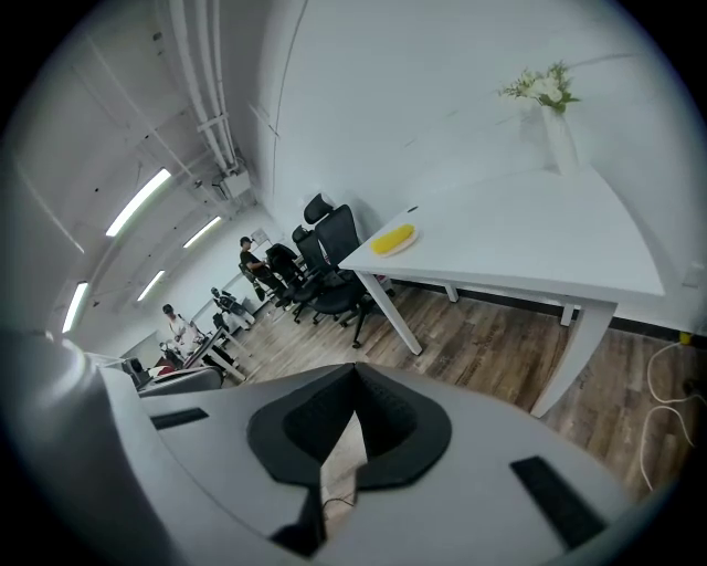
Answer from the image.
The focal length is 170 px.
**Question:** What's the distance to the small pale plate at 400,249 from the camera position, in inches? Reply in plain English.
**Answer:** From the viewpoint of this photo, the small pale plate at 400,249 is 19.7 in away.

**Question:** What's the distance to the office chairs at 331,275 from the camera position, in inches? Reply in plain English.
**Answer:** From the viewpoint of this photo, the office chairs at 331,275 is 60.2 in away.

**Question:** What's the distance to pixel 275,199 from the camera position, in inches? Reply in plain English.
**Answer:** From the viewpoint of this photo, pixel 275,199 is 129.5 in away.

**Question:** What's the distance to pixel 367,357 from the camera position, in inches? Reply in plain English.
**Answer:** From the viewpoint of this photo, pixel 367,357 is 50.0 in away.

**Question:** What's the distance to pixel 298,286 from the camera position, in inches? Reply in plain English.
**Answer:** From the viewpoint of this photo, pixel 298,286 is 94.1 in away.

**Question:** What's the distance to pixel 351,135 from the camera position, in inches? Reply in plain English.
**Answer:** From the viewpoint of this photo, pixel 351,135 is 34.7 in away.

